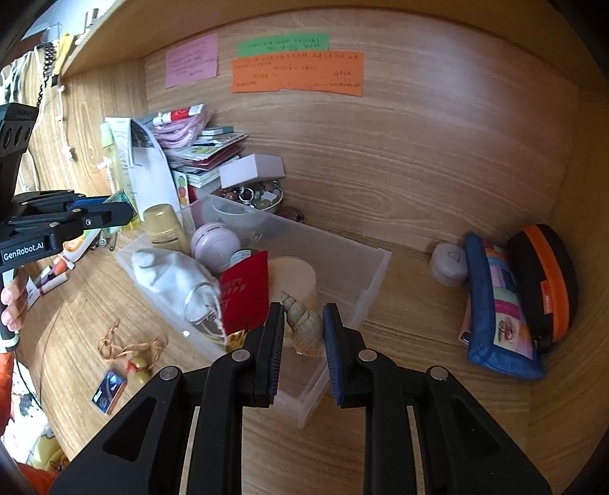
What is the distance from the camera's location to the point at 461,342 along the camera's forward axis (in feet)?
0.67

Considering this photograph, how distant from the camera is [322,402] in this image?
0.554 feet

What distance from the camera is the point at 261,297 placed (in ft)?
0.55

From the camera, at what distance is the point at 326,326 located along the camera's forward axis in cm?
10.2

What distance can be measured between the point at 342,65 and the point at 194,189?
0.848ft

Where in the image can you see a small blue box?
(109, 390)

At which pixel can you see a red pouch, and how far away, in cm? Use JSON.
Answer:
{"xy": [246, 291], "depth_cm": 17.2}

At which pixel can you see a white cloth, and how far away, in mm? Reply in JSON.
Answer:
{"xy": [168, 270], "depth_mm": 175}

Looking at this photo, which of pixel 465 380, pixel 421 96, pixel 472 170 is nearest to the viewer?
pixel 465 380

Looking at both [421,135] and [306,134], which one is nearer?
[421,135]

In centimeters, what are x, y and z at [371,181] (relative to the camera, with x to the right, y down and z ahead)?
(9.6, -9.8, 29.7)

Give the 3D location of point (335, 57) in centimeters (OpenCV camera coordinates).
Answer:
(4.2, -24.0, 21.1)

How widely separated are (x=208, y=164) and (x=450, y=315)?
1.196 ft

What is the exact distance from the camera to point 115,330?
202mm

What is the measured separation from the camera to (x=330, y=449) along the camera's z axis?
5.35 inches

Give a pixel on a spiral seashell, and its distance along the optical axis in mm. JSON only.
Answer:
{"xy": [303, 324], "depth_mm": 108}

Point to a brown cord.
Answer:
(120, 353)

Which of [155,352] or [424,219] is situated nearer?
[155,352]

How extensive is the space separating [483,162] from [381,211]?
16.4 centimetres

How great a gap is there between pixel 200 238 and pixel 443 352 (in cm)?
29.0

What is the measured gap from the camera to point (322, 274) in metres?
0.26

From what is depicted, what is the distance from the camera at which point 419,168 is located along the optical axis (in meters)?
0.26

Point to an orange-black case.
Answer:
(548,278)
